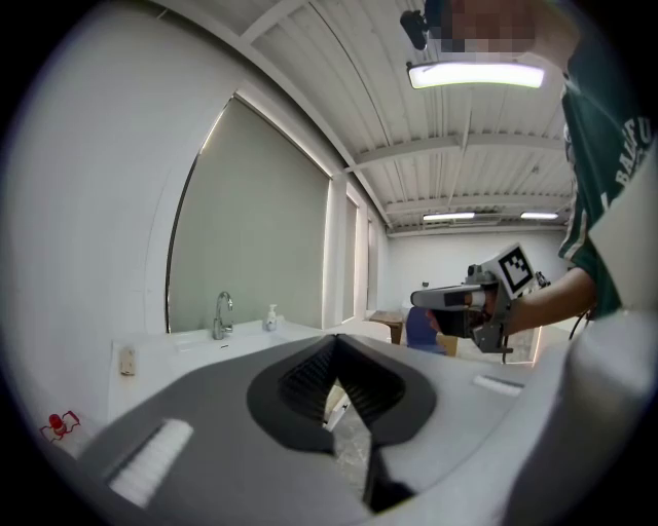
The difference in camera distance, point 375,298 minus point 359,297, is 0.63 metres.
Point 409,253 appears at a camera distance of 4.40 metres.
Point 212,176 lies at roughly 0.79 metres from the camera.
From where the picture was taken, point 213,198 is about 0.82 metres away.
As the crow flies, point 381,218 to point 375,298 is 2.24 metres.
